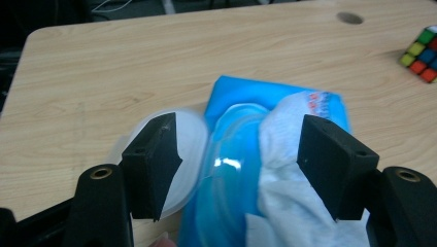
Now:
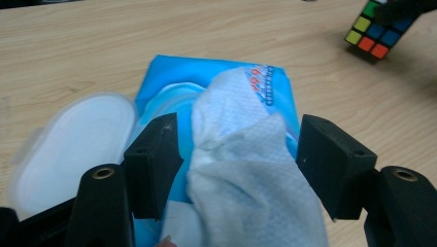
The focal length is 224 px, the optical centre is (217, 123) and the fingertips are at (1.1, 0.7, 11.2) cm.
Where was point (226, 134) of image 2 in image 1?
[290, 155]
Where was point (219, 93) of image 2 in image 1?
[282, 116]
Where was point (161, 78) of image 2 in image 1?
[227, 98]
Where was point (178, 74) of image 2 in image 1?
[243, 95]
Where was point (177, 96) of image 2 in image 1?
[245, 116]
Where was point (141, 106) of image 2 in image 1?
[212, 123]
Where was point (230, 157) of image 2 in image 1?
[294, 178]
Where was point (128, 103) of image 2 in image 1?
[198, 119]
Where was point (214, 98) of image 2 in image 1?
[279, 120]
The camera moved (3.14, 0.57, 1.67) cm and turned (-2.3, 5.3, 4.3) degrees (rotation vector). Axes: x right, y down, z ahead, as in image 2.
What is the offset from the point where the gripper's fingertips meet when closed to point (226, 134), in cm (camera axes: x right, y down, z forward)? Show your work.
Match in image 1: (290, 155)
Lens distortion: small
With the camera's turn undone = (290, 155) rotated by (2.3, -5.3, -4.3) degrees = (269, 141)
Disparity in x = 269 - 226 = 43 px
Pixels from centre = 269 - 217 = 52 px
Depth = (focal length * move right - pixels from centre * move ahead) / disparity = (224 * 3.14 - 52 * 1.67) / 43 = (703.36 - 86.84) / 43 = 616.52 / 43 = 14.3 cm
Right of the camera = (x - centre x) * depth / focal length = (226 - 217) * 14.3 / 224 = 0.6 cm
Down from the camera = (y - centre y) * depth / focal length = (134 - 123) * 14.3 / 224 = 0.7 cm
From the fingertips = (right, down, depth) - fingertips = (0.6, 0.7, 14.3) - (1.1, 0.7, 11.2) = (-0.5, 0.0, 3.1) cm
Is that point where the fingertips would close? no
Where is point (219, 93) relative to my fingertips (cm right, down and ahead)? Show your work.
Match in image 1: (282, 116)
Lens distortion: small
With the camera's turn undone = (282, 116) rotated by (2.3, -5.3, -4.3) degrees = (259, 103)
Disparity in x = 259 - 219 = 40 px
Pixels from centre = 259 - 217 = 42 px
Depth = (focal length * move right - pixels from centre * move ahead) / disparity = (224 * 3.14 - 42 * 1.67) / 40 = (703.36 - 70.14) / 40 = 633.22 / 40 = 15.8 cm
Right of the camera = (x - centre x) * depth / focal length = (219 - 217) * 15.8 / 224 = 0.1 cm
Down from the camera = (y - centre y) * depth / focal length = (93 - 123) * 15.8 / 224 = -2.1 cm
From the fingertips = (right, down, depth) - fingertips = (0.1, -2.1, 15.8) - (1.1, 0.7, 11.2) = (-1.0, -2.8, 4.6) cm
Is that point where the fingertips would close? no
